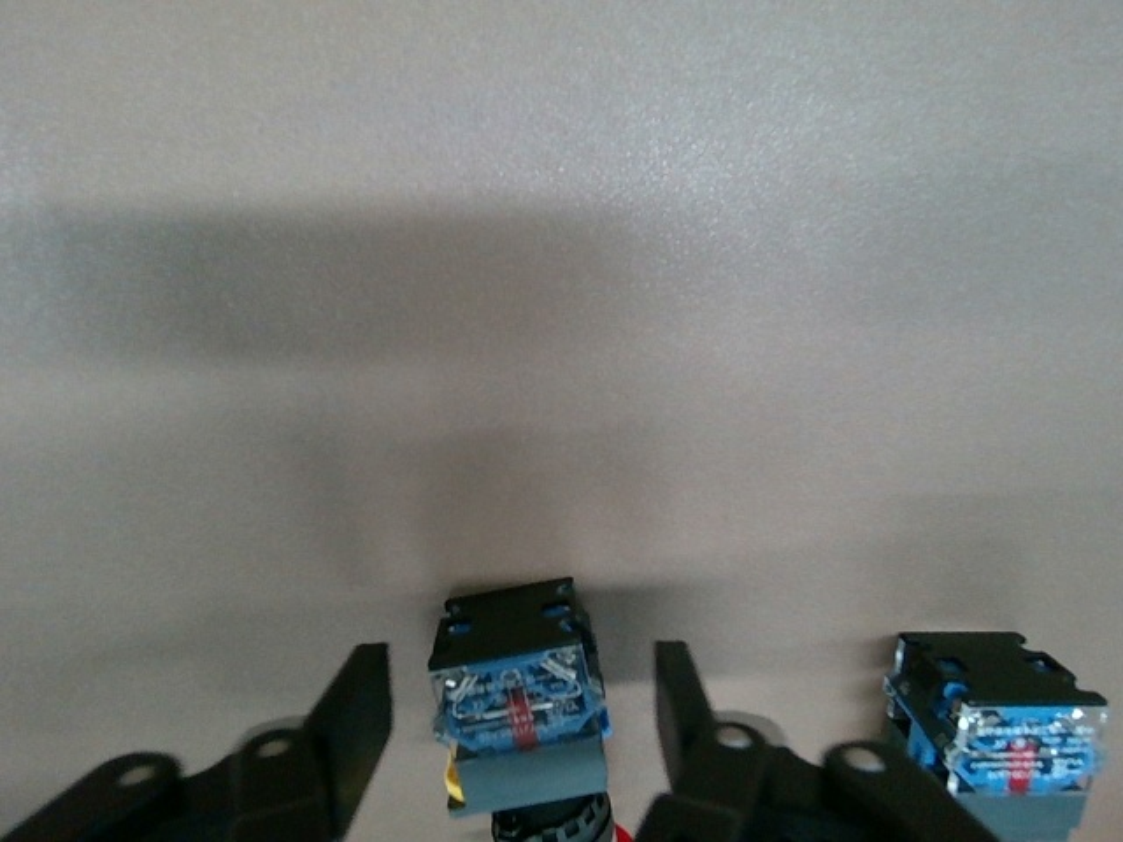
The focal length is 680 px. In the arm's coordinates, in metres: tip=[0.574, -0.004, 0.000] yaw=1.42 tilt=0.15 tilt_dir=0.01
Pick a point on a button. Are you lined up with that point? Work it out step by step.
Button: at (518, 702)
Where the gripper would land: (520, 670)
Gap right in the picture: about 0.000 m
Gap up in the picture: about 0.007 m, after correcting for the viewing angle (in raw pixels, the point is below the landing spot)
Picture right, in the arm's axes = (cos(yaw), sin(yaw)) = (cos(1.42), sin(1.42)) = (0.150, 0.989)
Picture up, in the arm's axes = (-sin(yaw), cos(yaw)) = (-0.989, 0.150)
Move = gap right * picture right + gap up * picture up = 0.000 * (0.150, 0.989) + 0.007 * (-0.989, 0.150) = (-0.007, 0.001) m
New position = tip + move = (0.574, -0.004) + (-0.007, 0.001) = (0.567, -0.003) m
Length of the move = sqrt((-0.007)^2 + 0.001^2) = 0.007 m
Lined up (within 0.02 m)? 0.007 < 0.02, so yes
